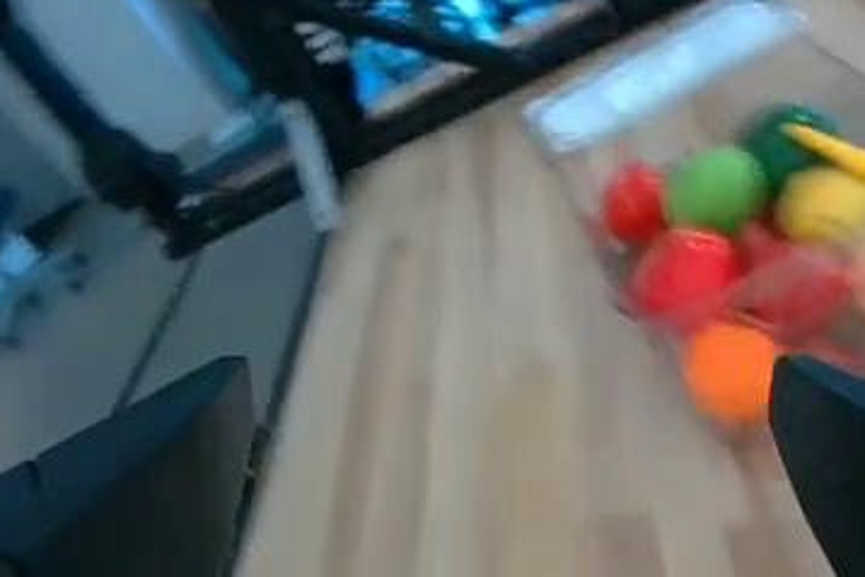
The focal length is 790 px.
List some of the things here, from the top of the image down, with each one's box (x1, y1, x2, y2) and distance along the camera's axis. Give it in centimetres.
1. green fruit: [739, 104, 838, 196], 45.8 cm
2. green fruit: [667, 147, 766, 234], 44.7 cm
3. red fruit: [602, 164, 667, 246], 50.7 cm
4. red fruit: [631, 229, 739, 324], 41.5 cm
5. red fruit: [737, 246, 851, 338], 37.1 cm
6. orange fruit: [681, 324, 778, 425], 36.9 cm

